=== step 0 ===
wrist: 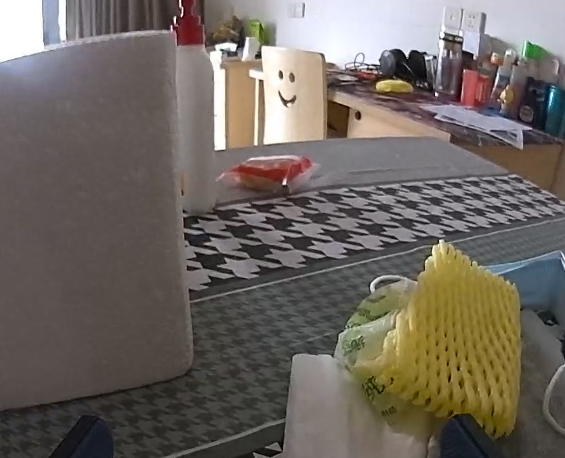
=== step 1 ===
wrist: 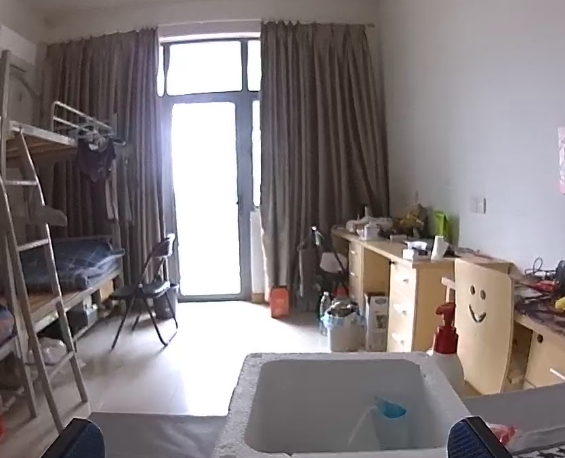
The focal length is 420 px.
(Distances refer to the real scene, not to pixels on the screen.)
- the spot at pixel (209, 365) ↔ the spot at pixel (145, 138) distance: 87.5 inches.
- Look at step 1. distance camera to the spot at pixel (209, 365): 97.9 inches.
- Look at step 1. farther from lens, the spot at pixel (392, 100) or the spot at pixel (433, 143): The spot at pixel (392, 100).
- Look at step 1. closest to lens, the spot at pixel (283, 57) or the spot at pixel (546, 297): The spot at pixel (546, 297).
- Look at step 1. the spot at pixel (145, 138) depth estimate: 144.3 inches.
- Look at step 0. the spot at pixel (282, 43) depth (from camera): 91.5 inches.
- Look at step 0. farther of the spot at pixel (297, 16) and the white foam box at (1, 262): The spot at pixel (297, 16).
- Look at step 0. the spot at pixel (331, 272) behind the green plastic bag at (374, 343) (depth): 4.3 inches.
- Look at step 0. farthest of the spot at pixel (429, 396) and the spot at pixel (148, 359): The spot at pixel (148, 359).
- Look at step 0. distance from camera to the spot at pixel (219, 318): 9.5 inches.
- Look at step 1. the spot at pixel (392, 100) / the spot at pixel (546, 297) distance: 112.6 inches.
